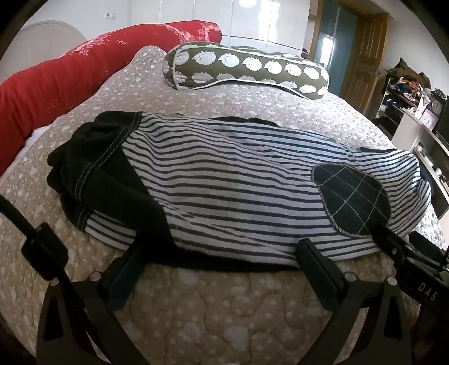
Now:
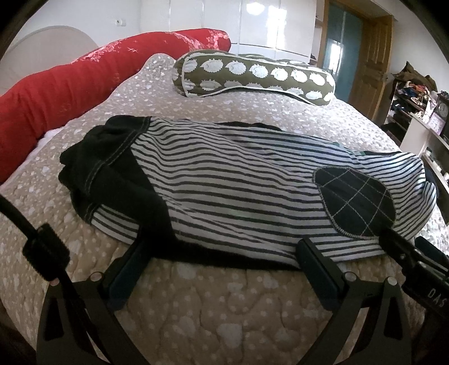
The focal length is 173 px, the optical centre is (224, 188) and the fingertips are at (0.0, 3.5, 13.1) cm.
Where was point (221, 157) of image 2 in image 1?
[218, 156]
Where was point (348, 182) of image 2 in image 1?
[345, 179]
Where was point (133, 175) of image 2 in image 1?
[126, 177]
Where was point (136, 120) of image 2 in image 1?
[127, 116]
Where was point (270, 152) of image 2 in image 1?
[268, 149]
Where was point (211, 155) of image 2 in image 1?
[207, 154]
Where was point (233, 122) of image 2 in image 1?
[228, 117]
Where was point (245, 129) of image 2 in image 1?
[241, 125]
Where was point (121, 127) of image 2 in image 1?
[111, 124]
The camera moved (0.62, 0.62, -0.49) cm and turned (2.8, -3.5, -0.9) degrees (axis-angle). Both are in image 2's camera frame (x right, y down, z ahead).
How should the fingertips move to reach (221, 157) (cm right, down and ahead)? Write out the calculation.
Same point in image 1: (218, 156)
Lens distortion: small
Corrected for the turn = (218, 156) rotated by (-2.8, 3.5, 0.9) degrees = (229, 165)
Shift in x = 229 − 221 = 8 px, too small to triangulate
Estimated depth ≈ 13.6 cm
Right of the camera = (x − centre x) × depth ÷ focal length = (221 − 224) × 13.6 ÷ 173 = -0.2 cm
Down from the camera = (y − centre y) × depth ÷ focal length = (157 − 188) × 13.6 ÷ 173 = -2.4 cm
Offset = (right, down, depth) − fingertips = (-0.2, -2.4, 13.6) − (0.0, 3.5, 13.1) = (-0.2, -5.9, 0.5) cm
Would the fingertips close on that exact spot? no
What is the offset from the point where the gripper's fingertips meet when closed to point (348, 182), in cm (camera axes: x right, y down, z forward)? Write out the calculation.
Same point in image 1: (345, 179)
Lens distortion: large, but it has little effect on this depth
Corrected for the turn = (345, 179) rotated by (-2.8, 3.5, 0.9) degrees = (361, 189)
Shift in x = 361 − 348 = 13 px
Pixels from centre = 361 − 224 = 137 px
Depth = (focal length × move right − pixels from centre × move ahead) ÷ shift = (173 × 0.62 − 137 × (-0.49)) ÷ 13 = (107.26 − (-67.13)) ÷ 13 = 174.39 ÷ 13 = 13.4 cm
Right of the camera ≈ 11.9 cm
Down from the camera ≈ -0.6 cm
Offset = (right, down, depth) − fingertips = (11.9, -0.6, 13.4) − (0.0, 3.5, 13.1) = (11.9, -4.1, 0.3) cm
Would the fingertips close on that exact spot? no
